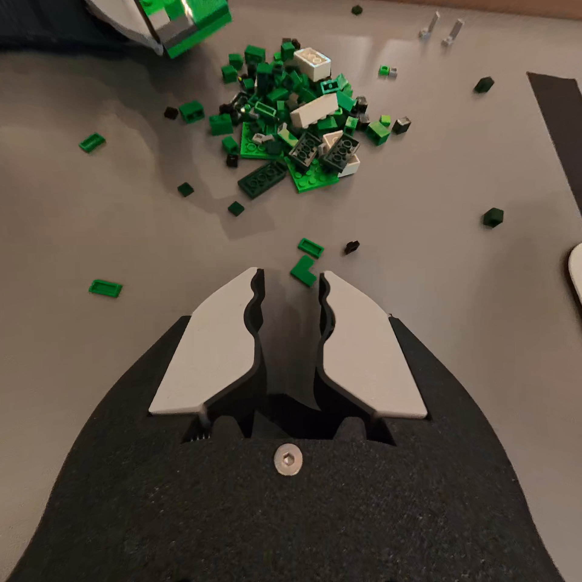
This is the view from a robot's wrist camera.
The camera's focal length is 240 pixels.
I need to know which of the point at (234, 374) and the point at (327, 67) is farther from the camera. point at (327, 67)
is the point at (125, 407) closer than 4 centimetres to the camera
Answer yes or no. no
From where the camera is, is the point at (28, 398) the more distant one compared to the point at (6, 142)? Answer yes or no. no
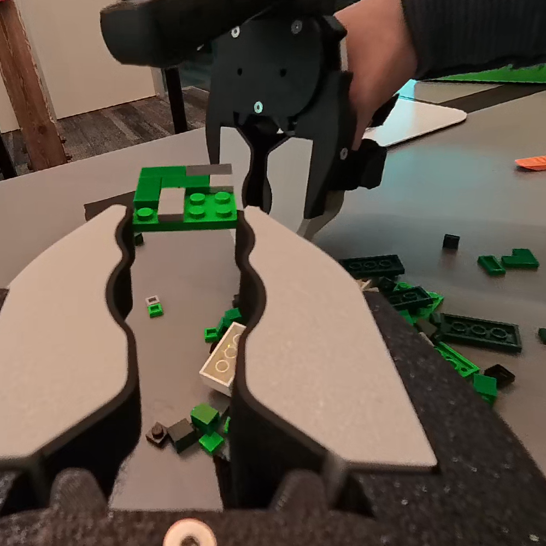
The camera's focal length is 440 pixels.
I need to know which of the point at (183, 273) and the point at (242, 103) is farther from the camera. point at (183, 273)
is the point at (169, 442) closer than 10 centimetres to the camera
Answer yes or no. no
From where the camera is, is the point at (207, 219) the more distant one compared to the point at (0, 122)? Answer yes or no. no
